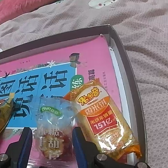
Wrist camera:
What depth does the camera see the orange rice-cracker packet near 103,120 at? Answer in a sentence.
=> From the lens, the orange rice-cracker packet near 103,120 is about 12.3 centimeters away.
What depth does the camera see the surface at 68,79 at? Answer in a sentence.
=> From the lens, the surface at 68,79 is about 20.2 centimeters away.
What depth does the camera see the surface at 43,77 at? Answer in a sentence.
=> From the lens, the surface at 43,77 is about 21.5 centimeters away.
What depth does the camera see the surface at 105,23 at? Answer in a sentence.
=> From the lens, the surface at 105,23 is about 26.3 centimeters away.
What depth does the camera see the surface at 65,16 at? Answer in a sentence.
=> From the lens, the surface at 65,16 is about 32.9 centimeters away.
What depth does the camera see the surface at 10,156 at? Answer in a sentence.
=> From the lens, the surface at 10,156 is about 6.4 centimeters away.
